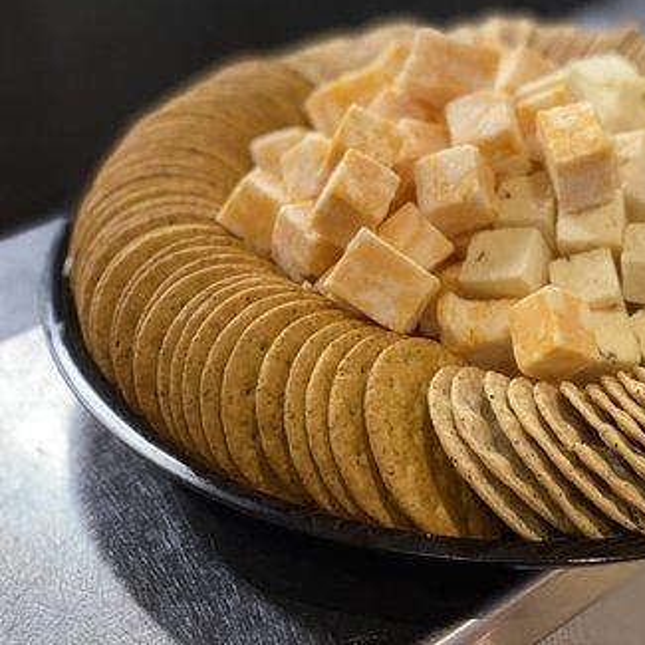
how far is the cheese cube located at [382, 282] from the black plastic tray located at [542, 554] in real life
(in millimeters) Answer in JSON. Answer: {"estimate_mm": 111}
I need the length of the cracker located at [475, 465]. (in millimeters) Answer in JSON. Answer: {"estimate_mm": 52}
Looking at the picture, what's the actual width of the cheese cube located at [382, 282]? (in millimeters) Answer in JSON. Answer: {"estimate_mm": 22}
